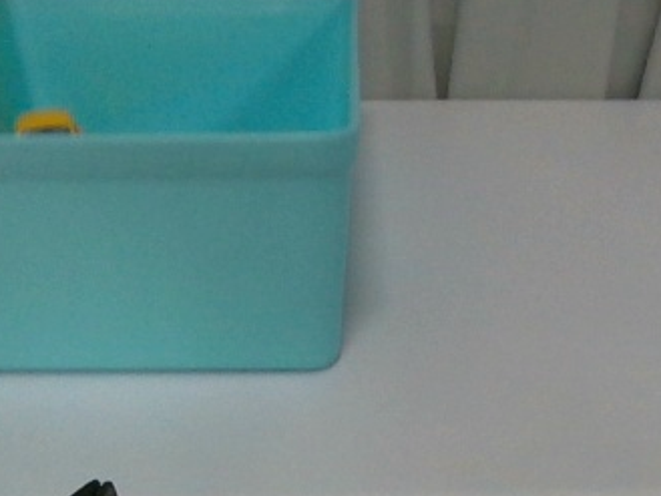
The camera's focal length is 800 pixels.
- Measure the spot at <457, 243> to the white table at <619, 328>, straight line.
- about 0.120m
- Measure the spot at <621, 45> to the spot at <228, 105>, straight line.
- about 0.324m
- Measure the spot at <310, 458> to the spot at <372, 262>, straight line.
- about 0.171m
